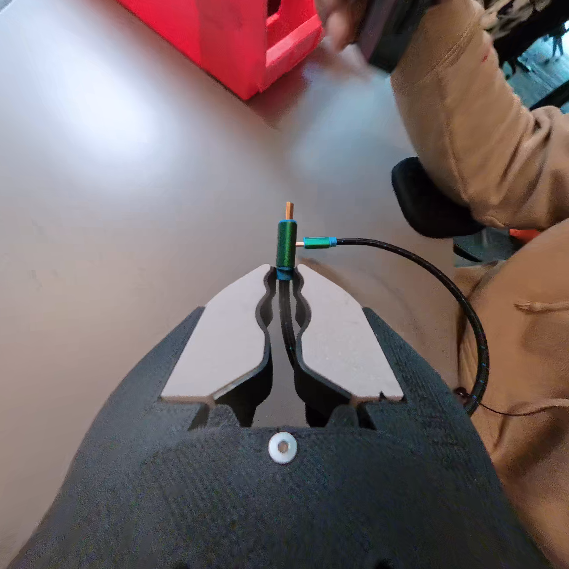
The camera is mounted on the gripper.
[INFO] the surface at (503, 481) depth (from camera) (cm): 25.6
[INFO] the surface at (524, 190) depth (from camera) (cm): 29.2
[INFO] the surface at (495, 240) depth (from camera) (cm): 154.3
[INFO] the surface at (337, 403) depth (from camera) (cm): 6.6
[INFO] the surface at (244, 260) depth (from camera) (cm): 23.7
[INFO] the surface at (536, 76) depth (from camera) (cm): 285.0
